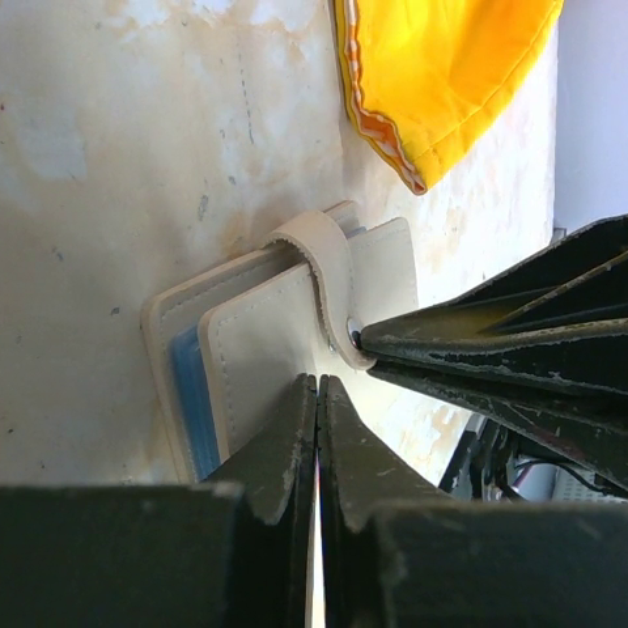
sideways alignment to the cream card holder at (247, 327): 1.6 cm left
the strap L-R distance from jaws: 0.2 cm left
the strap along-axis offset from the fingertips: 3.4 cm
